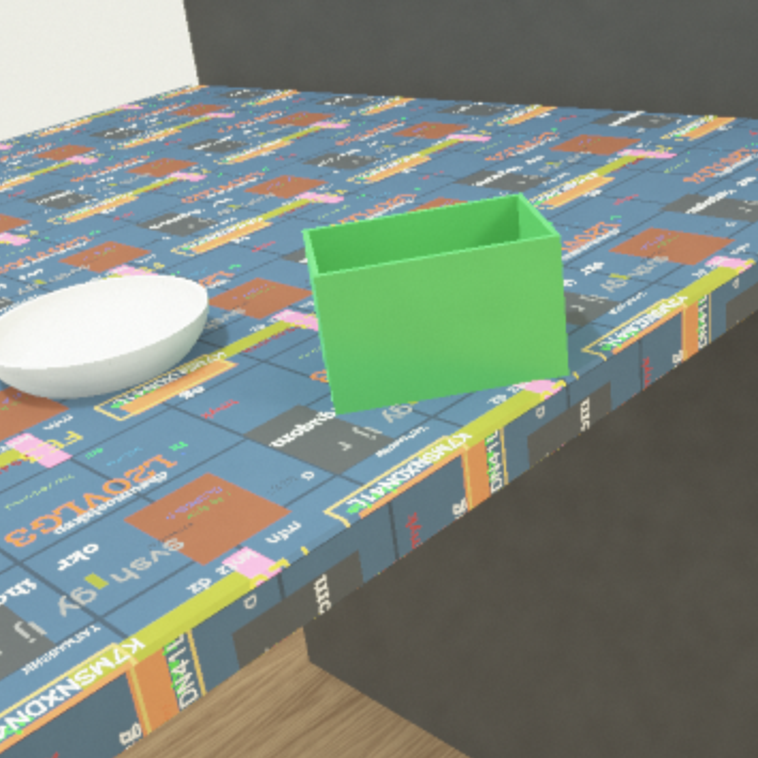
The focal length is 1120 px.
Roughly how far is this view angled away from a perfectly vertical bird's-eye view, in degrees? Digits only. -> 65
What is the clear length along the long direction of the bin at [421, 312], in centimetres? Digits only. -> 9.4
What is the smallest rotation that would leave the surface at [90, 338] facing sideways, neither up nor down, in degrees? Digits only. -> 90
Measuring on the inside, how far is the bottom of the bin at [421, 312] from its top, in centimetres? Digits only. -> 5.9
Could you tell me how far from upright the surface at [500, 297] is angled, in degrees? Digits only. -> 0
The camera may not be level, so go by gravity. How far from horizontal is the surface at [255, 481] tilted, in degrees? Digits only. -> 0
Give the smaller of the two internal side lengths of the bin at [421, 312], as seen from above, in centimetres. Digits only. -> 5.8
